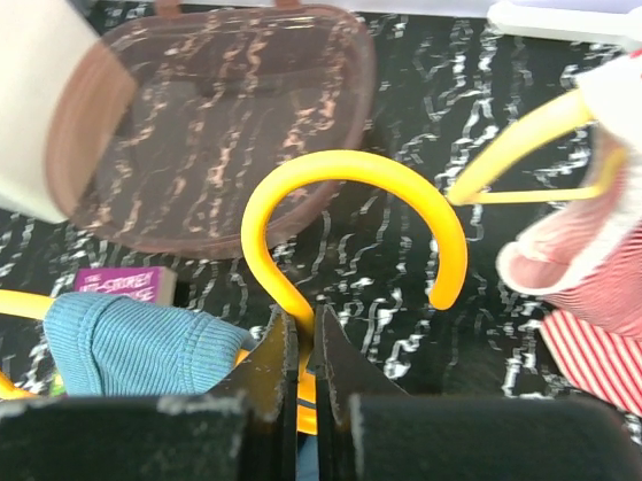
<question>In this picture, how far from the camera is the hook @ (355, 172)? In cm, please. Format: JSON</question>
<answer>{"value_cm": 10.2}</answer>
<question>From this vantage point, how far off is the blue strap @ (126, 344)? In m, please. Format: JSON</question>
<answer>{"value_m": 0.153}</answer>
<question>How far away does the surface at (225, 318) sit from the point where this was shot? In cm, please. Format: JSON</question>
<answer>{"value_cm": 56.1}</answer>
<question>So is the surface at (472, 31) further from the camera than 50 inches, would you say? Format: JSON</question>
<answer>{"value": false}</answer>
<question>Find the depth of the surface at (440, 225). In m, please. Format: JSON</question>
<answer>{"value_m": 0.106}</answer>
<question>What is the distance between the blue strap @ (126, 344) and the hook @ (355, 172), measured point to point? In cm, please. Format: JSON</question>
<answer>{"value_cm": 10.4}</answer>
